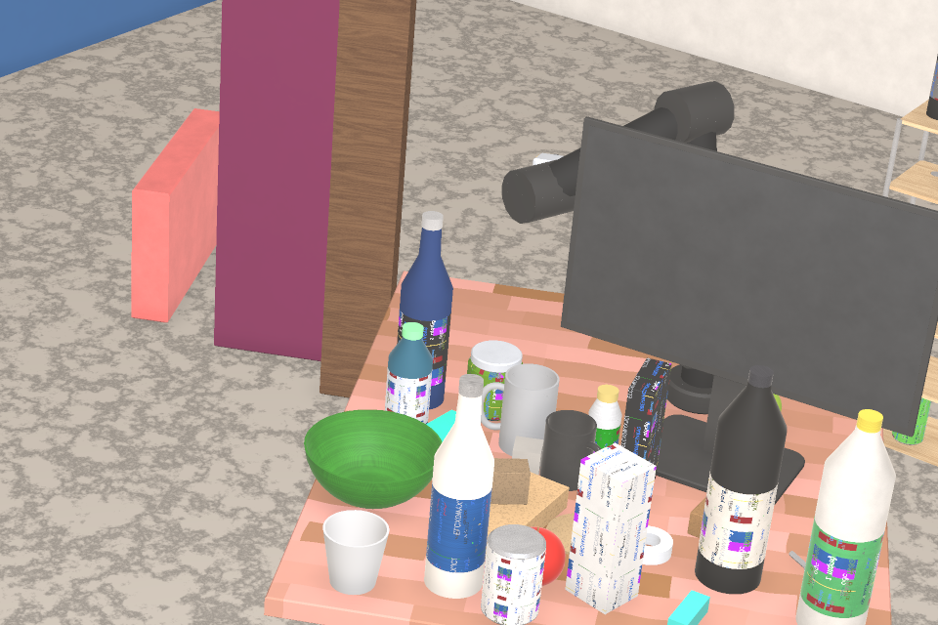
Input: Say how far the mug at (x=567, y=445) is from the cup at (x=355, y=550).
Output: 0.40 meters
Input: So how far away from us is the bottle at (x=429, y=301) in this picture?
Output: 2.96 meters
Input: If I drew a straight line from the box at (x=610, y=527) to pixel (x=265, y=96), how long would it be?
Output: 1.86 meters
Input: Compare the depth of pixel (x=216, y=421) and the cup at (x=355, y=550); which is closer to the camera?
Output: The cup at (x=355, y=550)
